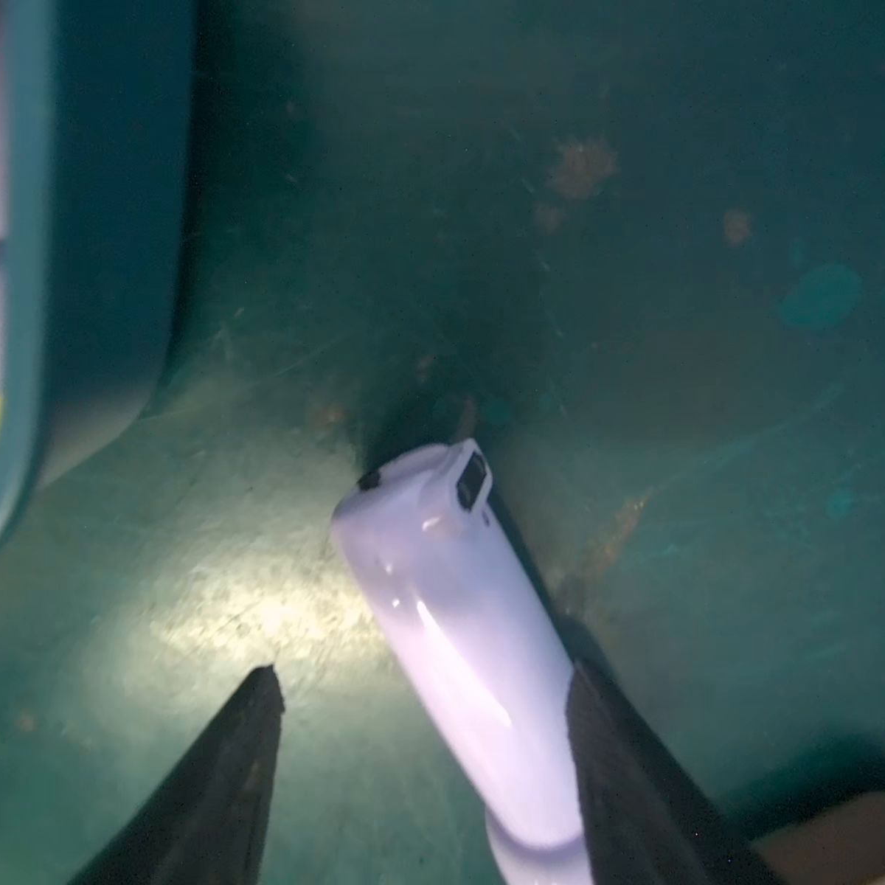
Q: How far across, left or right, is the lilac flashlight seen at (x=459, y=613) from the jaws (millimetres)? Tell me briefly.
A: Around 7 millimetres right.
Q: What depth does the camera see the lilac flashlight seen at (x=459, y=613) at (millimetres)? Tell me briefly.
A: That's 110 millimetres.
